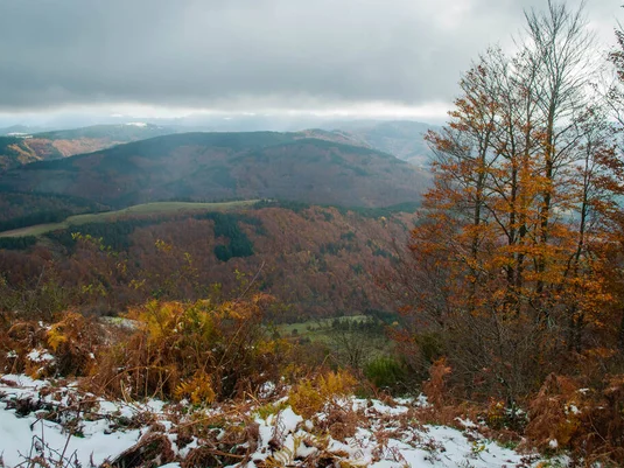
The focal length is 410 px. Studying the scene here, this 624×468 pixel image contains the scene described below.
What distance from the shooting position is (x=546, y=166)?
12750mm

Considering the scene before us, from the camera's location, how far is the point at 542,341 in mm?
7524

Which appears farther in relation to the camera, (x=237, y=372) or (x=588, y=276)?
(x=588, y=276)

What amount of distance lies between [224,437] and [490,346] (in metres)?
5.74

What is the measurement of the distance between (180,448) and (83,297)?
316 inches

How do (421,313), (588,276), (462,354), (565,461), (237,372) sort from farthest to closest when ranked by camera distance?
(421,313), (588,276), (462,354), (237,372), (565,461)

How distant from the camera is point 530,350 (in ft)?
23.2

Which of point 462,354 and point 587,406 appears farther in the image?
point 462,354

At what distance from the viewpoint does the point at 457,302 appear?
1140 centimetres

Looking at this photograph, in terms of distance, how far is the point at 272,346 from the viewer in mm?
4244

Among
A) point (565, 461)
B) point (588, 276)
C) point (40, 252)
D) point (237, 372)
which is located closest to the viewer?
point (565, 461)

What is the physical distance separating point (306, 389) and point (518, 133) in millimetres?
13199

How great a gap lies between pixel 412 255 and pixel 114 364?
1370 cm

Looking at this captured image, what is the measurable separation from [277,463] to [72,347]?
2.79m

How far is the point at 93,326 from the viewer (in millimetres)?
4424

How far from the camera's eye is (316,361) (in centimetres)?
817

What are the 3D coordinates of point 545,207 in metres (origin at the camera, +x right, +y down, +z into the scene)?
(7.07, -0.81, 12.63)

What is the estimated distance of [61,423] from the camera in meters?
2.57

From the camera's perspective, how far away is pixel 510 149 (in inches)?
532

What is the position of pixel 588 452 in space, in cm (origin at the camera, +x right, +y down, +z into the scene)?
(197, 156, 298)

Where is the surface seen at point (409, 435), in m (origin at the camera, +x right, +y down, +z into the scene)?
(0.70, 1.45, 2.97)

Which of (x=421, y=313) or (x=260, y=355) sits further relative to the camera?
(x=421, y=313)

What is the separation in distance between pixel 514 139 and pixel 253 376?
12.7 metres
